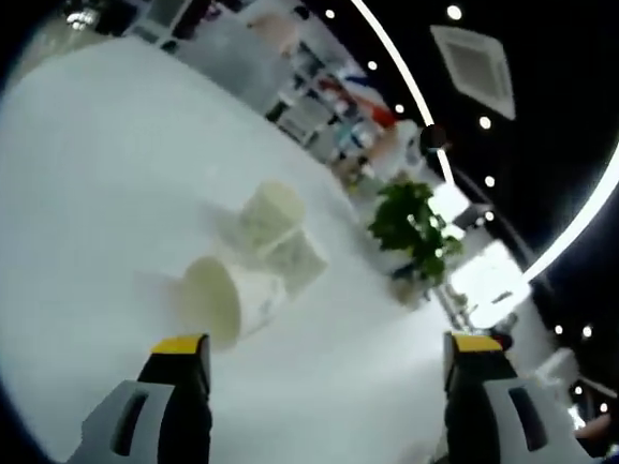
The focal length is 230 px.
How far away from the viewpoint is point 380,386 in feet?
1.016

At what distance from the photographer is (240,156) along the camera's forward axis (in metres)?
0.468

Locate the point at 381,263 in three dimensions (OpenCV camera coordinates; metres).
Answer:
(0.242, 0.104, 0.740)

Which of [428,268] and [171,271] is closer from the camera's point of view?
[171,271]

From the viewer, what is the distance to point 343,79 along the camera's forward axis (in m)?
4.382

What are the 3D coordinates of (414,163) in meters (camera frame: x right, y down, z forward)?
(0.694, -0.463, 1.362)

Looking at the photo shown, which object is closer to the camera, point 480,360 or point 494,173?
point 480,360

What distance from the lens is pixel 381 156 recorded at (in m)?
1.336

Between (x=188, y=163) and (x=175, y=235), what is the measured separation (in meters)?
0.149

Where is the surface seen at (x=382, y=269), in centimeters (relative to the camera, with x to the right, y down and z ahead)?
(24.7, 12.7, 74.2)

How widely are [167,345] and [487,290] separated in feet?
18.920

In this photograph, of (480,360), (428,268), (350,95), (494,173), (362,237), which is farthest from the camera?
(350,95)

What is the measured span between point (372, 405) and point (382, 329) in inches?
8.58

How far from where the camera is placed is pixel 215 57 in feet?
2.076

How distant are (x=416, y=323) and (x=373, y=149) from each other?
1.078 m

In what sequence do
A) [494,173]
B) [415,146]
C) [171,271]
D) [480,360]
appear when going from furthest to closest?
1. [494,173]
2. [415,146]
3. [171,271]
4. [480,360]

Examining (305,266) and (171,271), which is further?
(305,266)

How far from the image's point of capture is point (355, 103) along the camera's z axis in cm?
486.8

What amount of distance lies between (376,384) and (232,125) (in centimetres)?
67.3

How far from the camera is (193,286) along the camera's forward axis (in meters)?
0.157

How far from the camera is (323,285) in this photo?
394mm

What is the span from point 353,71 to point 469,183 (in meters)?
3.741

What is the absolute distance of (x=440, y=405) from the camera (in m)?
0.421
